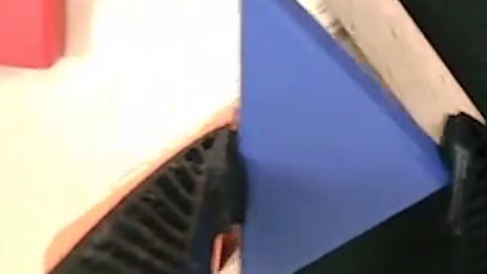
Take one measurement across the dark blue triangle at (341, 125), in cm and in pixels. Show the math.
Physical size ≈ 3.1 cm
Endpoints: (239, 127), (417, 125)
Apparent size = √((417 - 239)² + (127 - 125)²) = 178 px
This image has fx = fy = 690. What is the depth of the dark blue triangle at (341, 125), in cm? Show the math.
Distance = focal length · physical size / apparent size = 690 · 3.1 / 178 = 12.0 cm
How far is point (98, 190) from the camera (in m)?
0.144
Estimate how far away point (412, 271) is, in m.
0.157
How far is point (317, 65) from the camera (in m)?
0.118
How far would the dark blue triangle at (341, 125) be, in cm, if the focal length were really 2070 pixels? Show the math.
Distance = focal length · physical size / apparent size = 2070 · 3.1 / 178 = 36.1 cm
